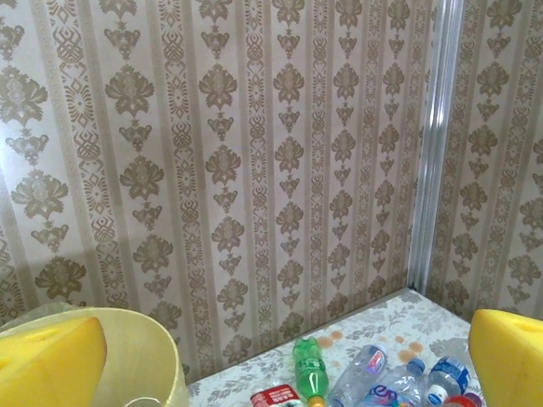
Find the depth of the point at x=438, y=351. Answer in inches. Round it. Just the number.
31
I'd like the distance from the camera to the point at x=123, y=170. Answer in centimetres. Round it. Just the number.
57
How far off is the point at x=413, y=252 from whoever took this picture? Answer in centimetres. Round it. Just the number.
102
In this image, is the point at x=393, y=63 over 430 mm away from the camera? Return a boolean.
True
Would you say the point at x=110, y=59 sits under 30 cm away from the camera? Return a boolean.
False
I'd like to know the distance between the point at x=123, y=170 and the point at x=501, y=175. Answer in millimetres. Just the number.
780
